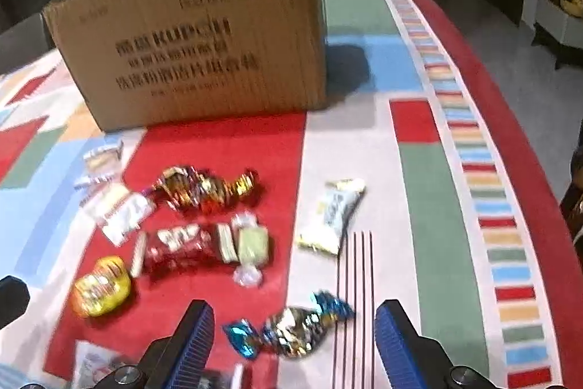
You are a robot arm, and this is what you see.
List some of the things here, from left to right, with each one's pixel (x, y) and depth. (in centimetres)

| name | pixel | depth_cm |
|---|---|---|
| gold brown wrapped candy | [101, 291] | 18.9 |
| red wrapped candy | [158, 253] | 19.9 |
| gold brown wrapped candy | [185, 189] | 23.6 |
| green wrapped candy | [253, 240] | 20.7 |
| blue gold wrapped candy | [294, 332] | 16.3 |

